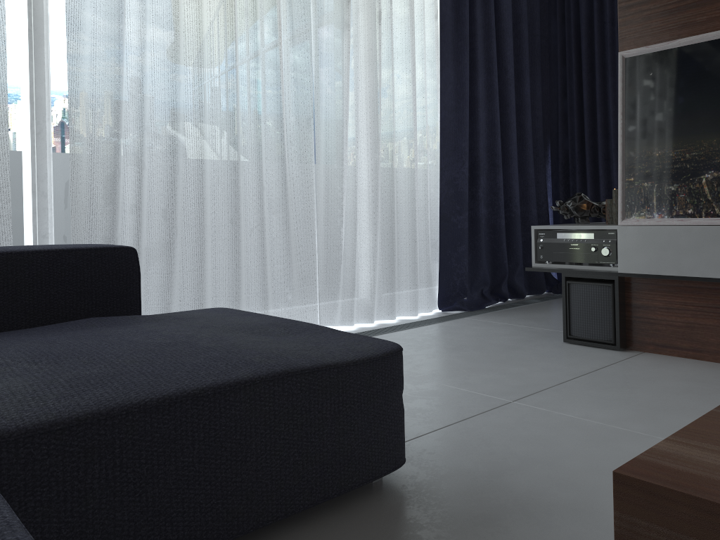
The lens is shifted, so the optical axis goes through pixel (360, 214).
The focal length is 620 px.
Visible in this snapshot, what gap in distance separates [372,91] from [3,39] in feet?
5.52

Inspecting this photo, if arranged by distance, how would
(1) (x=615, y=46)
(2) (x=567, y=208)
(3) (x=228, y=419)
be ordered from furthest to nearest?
(1) (x=615, y=46) → (2) (x=567, y=208) → (3) (x=228, y=419)

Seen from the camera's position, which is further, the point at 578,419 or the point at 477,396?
the point at 477,396

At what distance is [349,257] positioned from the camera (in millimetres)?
3117

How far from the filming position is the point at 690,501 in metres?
0.50

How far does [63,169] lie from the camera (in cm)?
243

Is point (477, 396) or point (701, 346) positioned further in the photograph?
point (701, 346)

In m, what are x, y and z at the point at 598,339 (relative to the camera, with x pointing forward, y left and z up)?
(2.55, -0.98, -0.52)

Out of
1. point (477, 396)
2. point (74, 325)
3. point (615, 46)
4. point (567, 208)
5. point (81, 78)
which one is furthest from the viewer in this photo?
point (615, 46)

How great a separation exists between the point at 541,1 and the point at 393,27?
1.49 meters

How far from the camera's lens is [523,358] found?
7.92ft

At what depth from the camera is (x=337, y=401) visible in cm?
118

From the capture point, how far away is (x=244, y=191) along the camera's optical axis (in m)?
2.75

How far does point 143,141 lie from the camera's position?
240cm

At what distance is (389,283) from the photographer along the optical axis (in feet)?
10.8

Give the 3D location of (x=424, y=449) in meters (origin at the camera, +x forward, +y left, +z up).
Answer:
(1.50, -0.16, -0.57)

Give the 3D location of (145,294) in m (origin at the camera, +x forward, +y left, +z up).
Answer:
(2.44, 0.85, -0.31)

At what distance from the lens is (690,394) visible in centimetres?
189

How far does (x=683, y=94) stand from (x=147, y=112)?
6.76ft

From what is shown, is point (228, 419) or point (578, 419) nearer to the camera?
point (228, 419)

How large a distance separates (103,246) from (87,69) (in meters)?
0.90

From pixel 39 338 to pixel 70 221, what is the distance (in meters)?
1.26

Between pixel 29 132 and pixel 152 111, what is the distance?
17.6 inches
